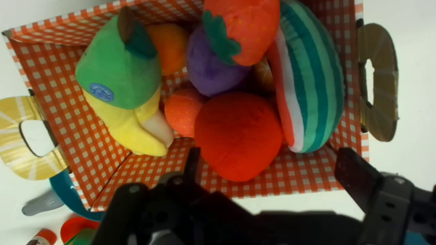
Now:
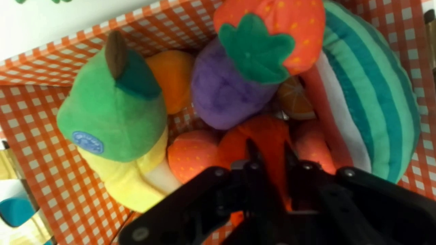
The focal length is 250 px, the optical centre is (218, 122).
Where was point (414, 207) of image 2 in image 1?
on the gripper
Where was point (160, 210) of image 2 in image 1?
on the gripper
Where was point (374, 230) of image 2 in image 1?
on the gripper
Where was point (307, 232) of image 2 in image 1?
on the gripper
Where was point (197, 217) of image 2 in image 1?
on the gripper
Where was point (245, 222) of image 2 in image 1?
on the gripper
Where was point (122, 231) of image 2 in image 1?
on the gripper
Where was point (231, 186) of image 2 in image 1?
on the gripper
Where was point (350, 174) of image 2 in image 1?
on the gripper
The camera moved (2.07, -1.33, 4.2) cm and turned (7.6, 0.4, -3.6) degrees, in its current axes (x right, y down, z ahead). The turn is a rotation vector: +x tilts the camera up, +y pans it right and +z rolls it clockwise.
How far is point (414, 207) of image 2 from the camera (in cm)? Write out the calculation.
Same point in image 1: it moves with the camera, so can't triangulate
Estimated depth ≈ 9.5 cm
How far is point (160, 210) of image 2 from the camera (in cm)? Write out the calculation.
Same point in image 1: it moves with the camera, so can't triangulate
Estimated depth ≈ 9.5 cm
